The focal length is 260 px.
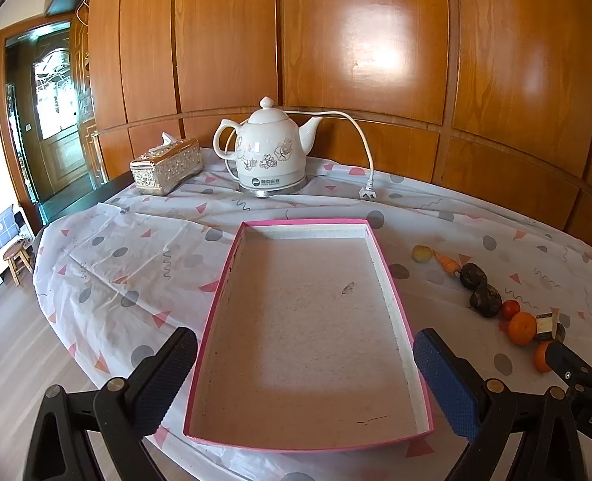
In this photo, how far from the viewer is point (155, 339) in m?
0.245

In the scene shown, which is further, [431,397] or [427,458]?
[431,397]

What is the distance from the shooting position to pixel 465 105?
1.298ft

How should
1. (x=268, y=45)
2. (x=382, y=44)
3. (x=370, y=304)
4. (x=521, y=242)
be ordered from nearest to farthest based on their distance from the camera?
(x=370, y=304), (x=521, y=242), (x=382, y=44), (x=268, y=45)

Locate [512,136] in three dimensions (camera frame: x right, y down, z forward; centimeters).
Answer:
(45.3, -22.7, 37.0)

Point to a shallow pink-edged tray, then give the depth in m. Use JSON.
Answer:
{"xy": [393, 297], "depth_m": 0.261}

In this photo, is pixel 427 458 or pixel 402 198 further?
pixel 402 198

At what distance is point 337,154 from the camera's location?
1.942ft

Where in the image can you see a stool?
(17,256)

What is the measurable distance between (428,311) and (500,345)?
0.108 metres

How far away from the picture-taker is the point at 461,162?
1.525ft

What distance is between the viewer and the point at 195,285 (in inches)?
12.65

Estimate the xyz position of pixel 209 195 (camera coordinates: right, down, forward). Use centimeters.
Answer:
(-18.6, -9.7, 53.3)

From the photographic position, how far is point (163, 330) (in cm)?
25.6

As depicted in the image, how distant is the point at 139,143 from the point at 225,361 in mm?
1038

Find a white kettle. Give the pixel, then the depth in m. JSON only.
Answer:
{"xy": [268, 153], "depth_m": 0.479}

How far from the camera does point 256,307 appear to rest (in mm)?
284

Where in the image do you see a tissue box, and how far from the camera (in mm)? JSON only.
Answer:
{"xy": [167, 166], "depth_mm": 565}

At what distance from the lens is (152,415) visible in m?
0.061

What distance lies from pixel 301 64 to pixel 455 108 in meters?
0.355

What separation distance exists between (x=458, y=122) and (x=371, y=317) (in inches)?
17.73
